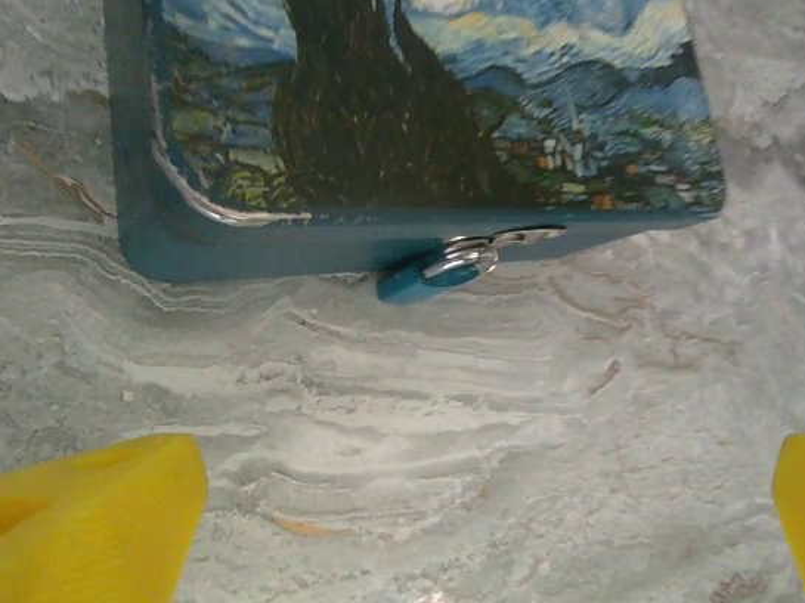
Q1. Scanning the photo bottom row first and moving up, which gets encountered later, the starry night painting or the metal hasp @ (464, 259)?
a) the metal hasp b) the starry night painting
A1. b

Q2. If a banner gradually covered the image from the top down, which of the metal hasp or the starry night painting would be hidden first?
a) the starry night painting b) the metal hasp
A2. a

